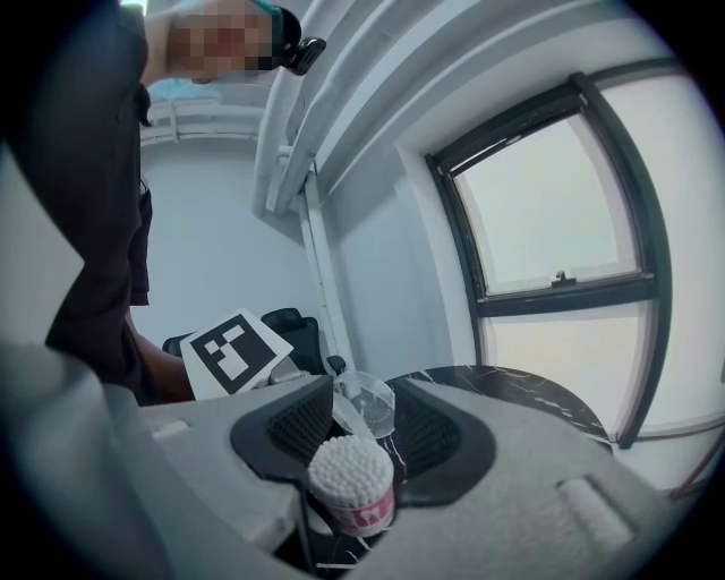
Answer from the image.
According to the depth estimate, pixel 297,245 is 146.5cm from the camera.
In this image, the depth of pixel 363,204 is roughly 95.6cm.
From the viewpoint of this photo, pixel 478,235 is 78.0cm away.
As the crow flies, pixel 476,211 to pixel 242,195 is 179.1cm.
